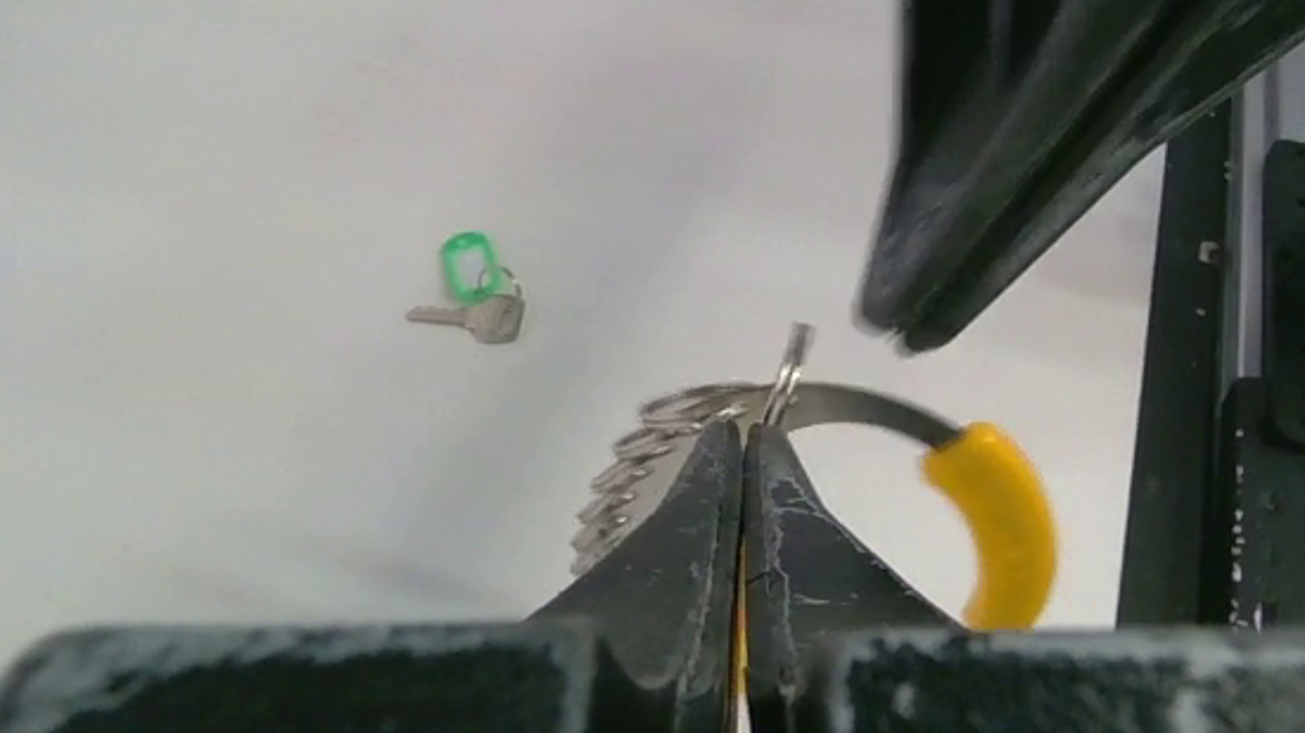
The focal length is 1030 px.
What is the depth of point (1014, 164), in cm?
13.4
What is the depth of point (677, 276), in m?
0.481
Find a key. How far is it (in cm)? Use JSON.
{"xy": [494, 319], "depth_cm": 45.5}
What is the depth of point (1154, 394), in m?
0.448
